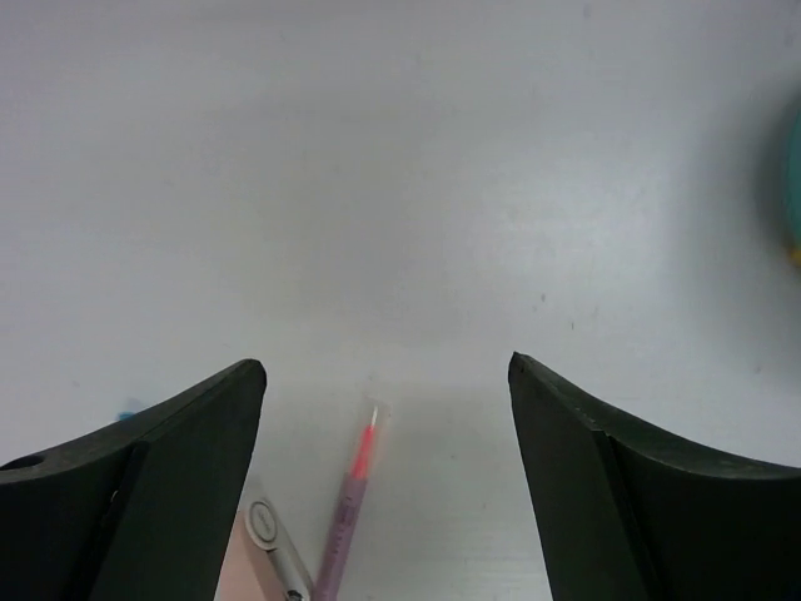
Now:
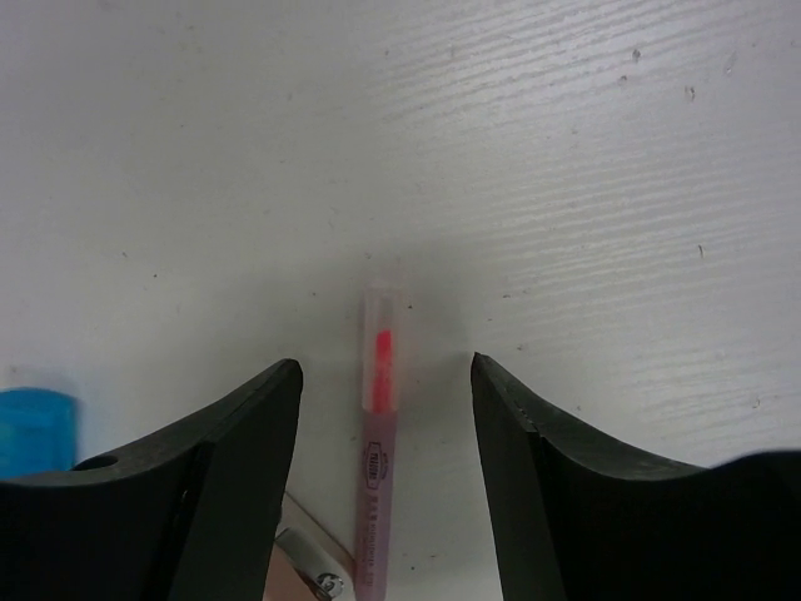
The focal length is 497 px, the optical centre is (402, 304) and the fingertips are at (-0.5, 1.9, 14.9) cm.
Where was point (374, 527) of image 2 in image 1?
[334, 559]
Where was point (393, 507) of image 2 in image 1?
[351, 548]
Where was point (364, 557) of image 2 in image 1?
[322, 582]
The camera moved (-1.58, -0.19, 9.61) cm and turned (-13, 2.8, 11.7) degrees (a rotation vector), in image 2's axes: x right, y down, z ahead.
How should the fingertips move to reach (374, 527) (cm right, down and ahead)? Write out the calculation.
Same point in image 1: (334, 559)
Lens distortion: small
With the camera's turn undone = (334, 559) rotated by (13, -2.8, -11.7) degrees = (354, 441)
Disparity in y = 441 − 527 = -86 px
Pixels from centre = 441 − 304 = 137 px
Depth = (focal length × move down − pixels from centre × move ahead) ÷ disparity = (497 × (-0.19) − 137 × 9.61) ÷ (-86) = (-94.43 − 1316.57) ÷ (-86) = -1411 ÷ (-86) = 16.4 cm
Right of the camera = (x − centre x) × depth ÷ focal length = (374 − 402) × 16.4 ÷ 497 = -0.9 cm
Down from the camera = (y − centre y) × depth ÷ focal length = (527 − 304) × 16.4 ÷ 497 = 7.4 cm
From the fingertips = (right, down, depth) − fingertips = (-0.9, 7.4, 16.4) − (-0.5, 1.9, 14.9) = (-0.4, 5.5, 1.5) cm
Between the fingers? no
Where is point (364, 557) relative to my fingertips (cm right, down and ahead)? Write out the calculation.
Same point in image 1: (322, 582)
Lens distortion: small
With the camera's turn undone = (322, 582) rotated by (13, -2.8, -11.7) degrees = (348, 462)
Disparity in y = 462 − 557 = -95 px
Pixels from centre = 462 − 304 = 158 px
Depth = (focal length × move down − pixels from centre × move ahead) ÷ disparity = (497 × (-0.19) − 158 × 9.61) ÷ (-95) = (-94.43 − 1518.38) ÷ (-95) = -1612.81 ÷ (-95) = 17.0 cm
Right of the camera = (x − centre x) × depth ÷ focal length = (364 − 402) × 17.0 ÷ 497 = -1.3 cm
Down from the camera = (y − centre y) × depth ÷ focal length = (557 − 304) × 17.0 ÷ 497 = 8.7 cm
From the fingertips = (right, down, depth) − fingertips = (-1.3, 8.7, 17.0) − (-0.5, 1.9, 14.9) = (-0.8, 6.8, 2.1) cm
Between the fingers? no
